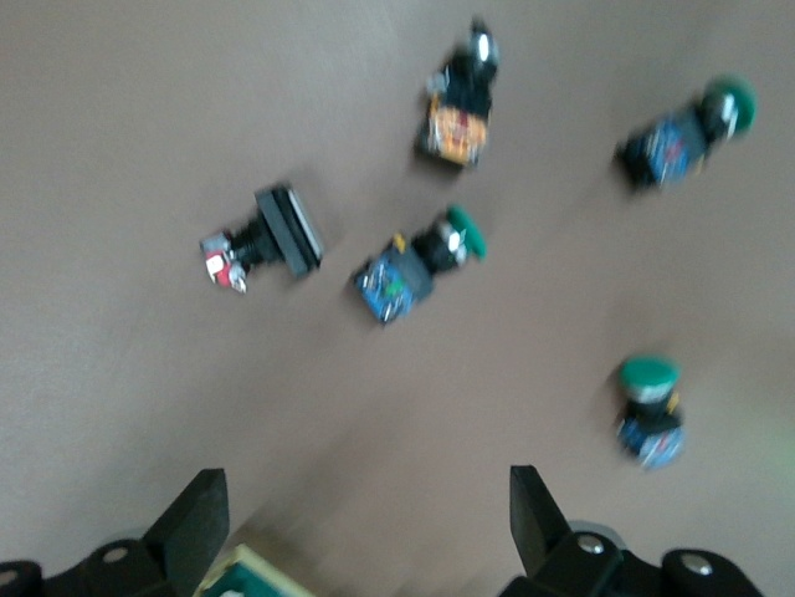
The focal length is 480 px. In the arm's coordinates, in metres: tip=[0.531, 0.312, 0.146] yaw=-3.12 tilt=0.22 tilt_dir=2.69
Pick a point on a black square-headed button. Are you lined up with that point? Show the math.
Black square-headed button: at (268, 239)
Where the gripper would land: (335, 345)
Gap right in the image ≈ -0.034 m
Gap up in the image ≈ 0.071 m
Image right, in the arm's axes = (cos(yaw), sin(yaw)) = (cos(-3.12), sin(-3.12)) = (-1.000, -0.022)
Image up, in the arm's axes = (-sin(yaw), cos(yaw)) = (0.022, -1.000)
Move = gap right * image right + gap up * image up = -0.034 * (-1.000, -0.022) + 0.071 * (0.022, -1.000) = (0.036, -0.070) m
Target = tip + move = (0.531, 0.312) + (0.036, -0.070) = (0.567, 0.242) m
Distance to move = sqrt(0.036^2 + (-0.070)^2) = 0.079 m
Lined up (within 0.02 m)? 0.079 >= 0.02, so no
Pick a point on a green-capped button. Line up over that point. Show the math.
Green-capped button: at (417, 264)
Where the gripper would land: (335, 345)
Gap right in the image ≈ 0.048 m
Gap up in the image ≈ 0.054 m
Image right, in the arm's axes = (cos(yaw), sin(yaw)) = (cos(-3.12), sin(-3.12)) = (-1.000, -0.022)
Image up, in the arm's axes = (-sin(yaw), cos(yaw)) = (0.022, -1.000)
Move = gap right * image right + gap up * image up = 0.048 * (-1.000, -0.022) + 0.054 * (0.022, -1.000) = (-0.047, -0.055) m
Target = tip + move = (0.531, 0.312) + (-0.047, -0.055) = (0.484, 0.257) m
Distance to move = sqrt((-0.047)^2 + (-0.055)^2) = 0.072 m
Lined up before the move (within 0.02 m)? 0.072 >= 0.02, so no
